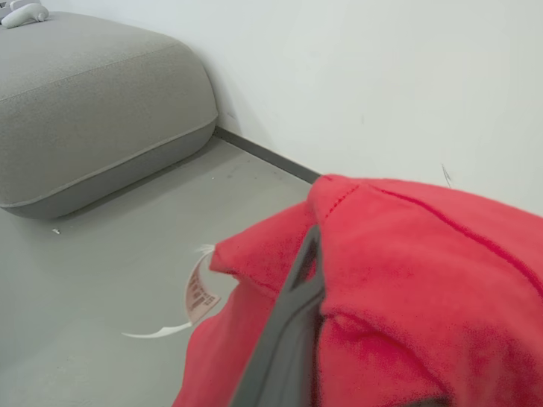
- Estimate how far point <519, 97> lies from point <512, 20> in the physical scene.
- approximately 9.0 centimeters
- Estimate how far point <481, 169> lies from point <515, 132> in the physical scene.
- approximately 6.8 centimeters
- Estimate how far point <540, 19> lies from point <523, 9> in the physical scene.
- approximately 2.2 centimeters
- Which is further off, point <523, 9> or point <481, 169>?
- point <481, 169>
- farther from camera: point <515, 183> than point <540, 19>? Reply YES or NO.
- YES
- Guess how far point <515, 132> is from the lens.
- approximately 44.6 centimeters
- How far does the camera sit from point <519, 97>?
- approximately 42.6 centimeters
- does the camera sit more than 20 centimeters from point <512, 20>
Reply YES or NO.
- YES
